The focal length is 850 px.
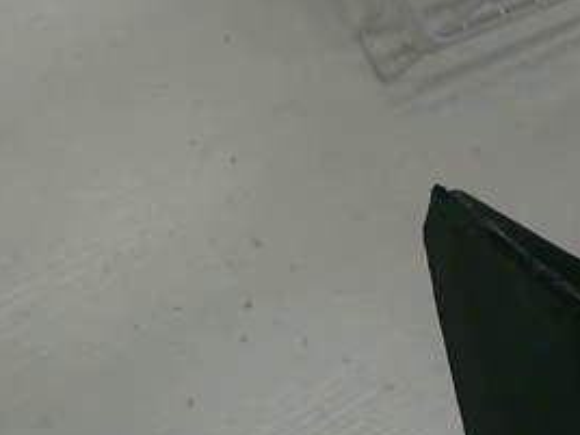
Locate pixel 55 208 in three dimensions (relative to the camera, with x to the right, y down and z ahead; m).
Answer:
(-0.105, -0.004, 0.371)

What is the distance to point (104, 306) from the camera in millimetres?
370

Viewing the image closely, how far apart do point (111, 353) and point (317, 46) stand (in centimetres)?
19.0

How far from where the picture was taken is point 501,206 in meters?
0.457

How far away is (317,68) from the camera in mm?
438

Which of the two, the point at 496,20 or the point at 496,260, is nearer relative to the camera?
the point at 496,260

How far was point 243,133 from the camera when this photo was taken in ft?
1.358

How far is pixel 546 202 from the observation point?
46.9 cm

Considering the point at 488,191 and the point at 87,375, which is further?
the point at 488,191

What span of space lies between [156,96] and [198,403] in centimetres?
14.3

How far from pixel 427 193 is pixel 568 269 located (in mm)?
327

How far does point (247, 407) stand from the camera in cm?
38.2

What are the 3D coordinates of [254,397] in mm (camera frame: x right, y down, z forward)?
(-16, 78, 384)

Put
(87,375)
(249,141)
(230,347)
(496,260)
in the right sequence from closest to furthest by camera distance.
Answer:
(496,260) → (87,375) → (230,347) → (249,141)

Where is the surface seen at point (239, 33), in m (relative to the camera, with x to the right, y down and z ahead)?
(-0.026, -0.094, 0.427)

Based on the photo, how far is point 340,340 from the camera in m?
0.406

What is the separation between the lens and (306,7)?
1.461 ft

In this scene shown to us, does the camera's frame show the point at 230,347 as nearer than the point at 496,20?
Yes

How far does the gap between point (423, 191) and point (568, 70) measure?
0.433 feet

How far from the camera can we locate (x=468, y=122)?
0.464m

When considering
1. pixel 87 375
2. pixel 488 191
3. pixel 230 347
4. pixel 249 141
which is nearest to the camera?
pixel 87 375

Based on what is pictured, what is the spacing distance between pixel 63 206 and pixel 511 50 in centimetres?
27.1

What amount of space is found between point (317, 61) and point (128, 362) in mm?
181
